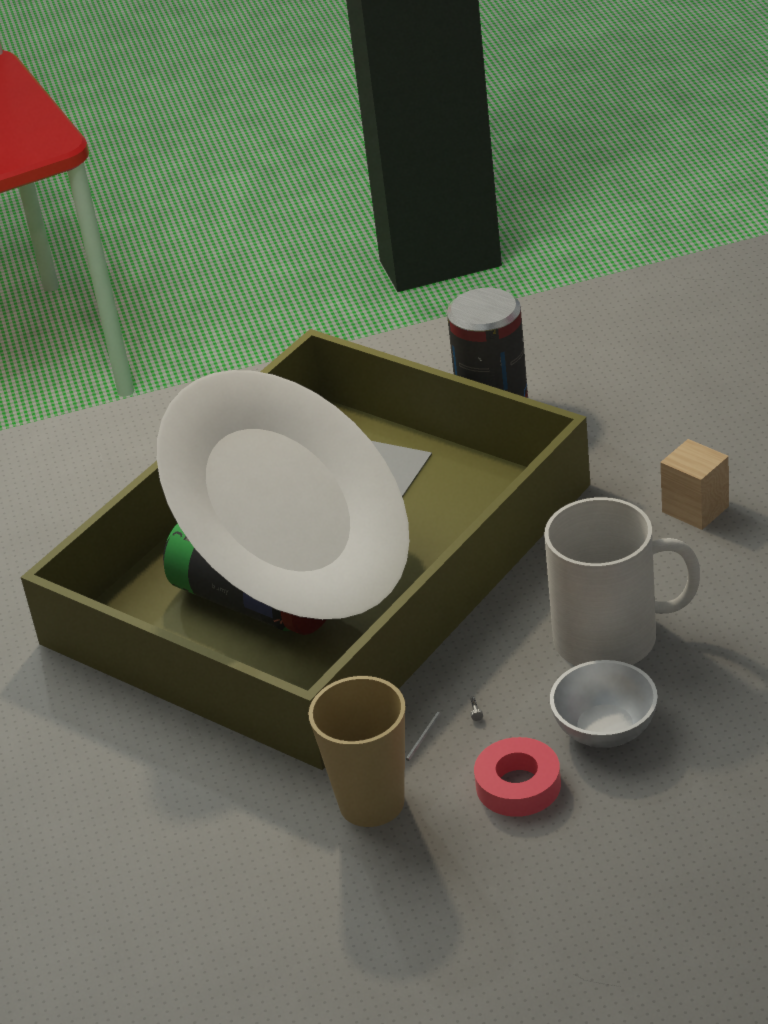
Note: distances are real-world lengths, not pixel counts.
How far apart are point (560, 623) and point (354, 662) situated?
17.4 centimetres

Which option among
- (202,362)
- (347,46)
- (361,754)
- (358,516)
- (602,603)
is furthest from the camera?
(347,46)

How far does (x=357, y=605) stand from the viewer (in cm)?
176.4

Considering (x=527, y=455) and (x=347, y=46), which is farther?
(x=347, y=46)

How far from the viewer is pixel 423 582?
174.2cm

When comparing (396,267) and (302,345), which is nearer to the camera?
(302,345)

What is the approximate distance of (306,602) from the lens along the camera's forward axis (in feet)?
5.702

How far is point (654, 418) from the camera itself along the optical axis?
6.562 feet

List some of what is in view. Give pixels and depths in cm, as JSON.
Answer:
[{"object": "mug", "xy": [609, 591], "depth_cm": 169.6}, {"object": "bowl", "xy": [603, 702], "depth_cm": 171.4}]

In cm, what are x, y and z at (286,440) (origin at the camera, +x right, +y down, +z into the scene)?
(-8.2, -6.0, 183.6)

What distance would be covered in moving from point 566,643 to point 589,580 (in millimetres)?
80

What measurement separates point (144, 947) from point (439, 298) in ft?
7.456

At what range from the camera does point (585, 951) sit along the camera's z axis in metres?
1.532

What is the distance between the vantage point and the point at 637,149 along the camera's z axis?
4045mm

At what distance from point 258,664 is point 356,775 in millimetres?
221

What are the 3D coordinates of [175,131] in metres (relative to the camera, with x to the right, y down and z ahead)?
(-0.408, -0.745, 4.290)

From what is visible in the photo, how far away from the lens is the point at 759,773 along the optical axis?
1645 mm

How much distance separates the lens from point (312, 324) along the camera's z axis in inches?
146.10
